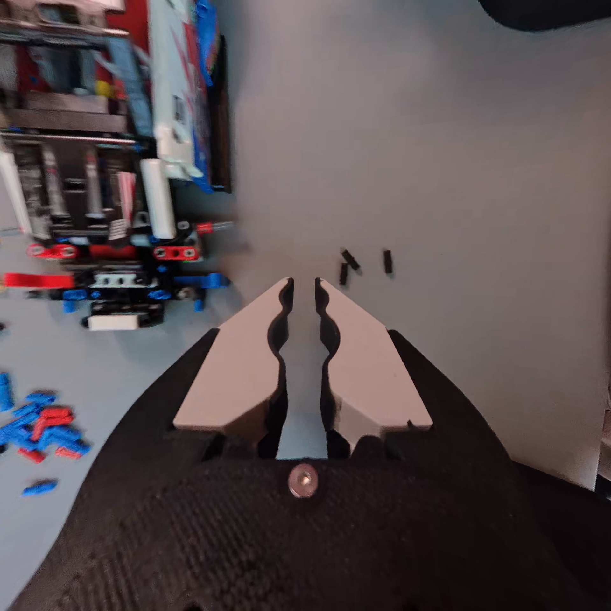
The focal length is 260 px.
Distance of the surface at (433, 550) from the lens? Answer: 0.042 m
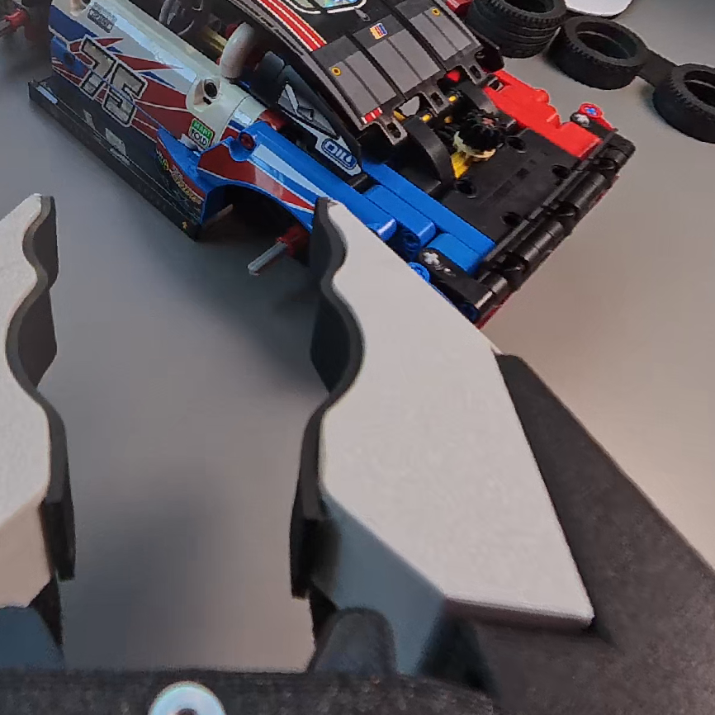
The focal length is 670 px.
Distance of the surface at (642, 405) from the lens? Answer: 0.250 m
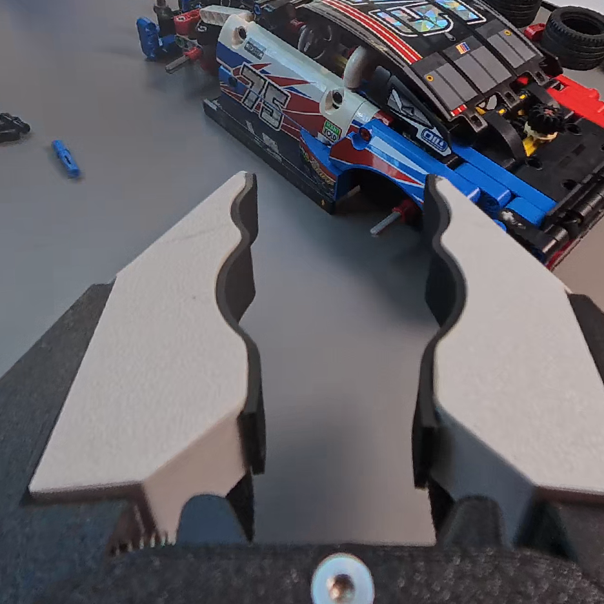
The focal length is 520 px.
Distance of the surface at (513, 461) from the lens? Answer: 0.067 m
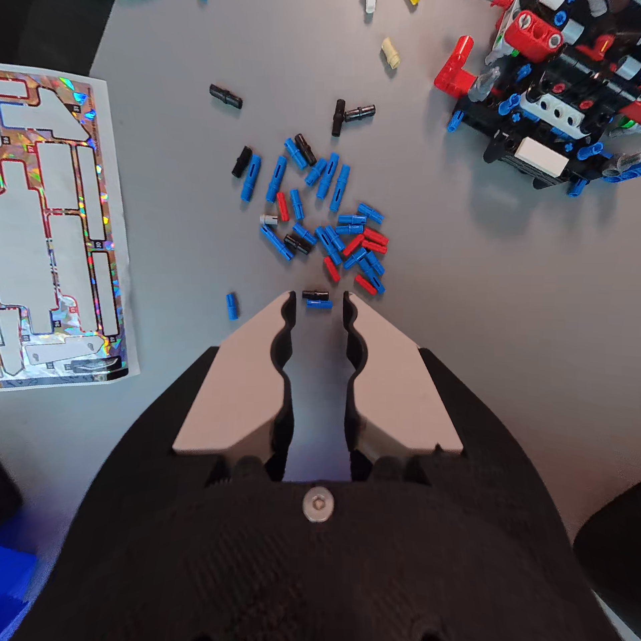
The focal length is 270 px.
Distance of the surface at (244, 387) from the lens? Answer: 0.079 m
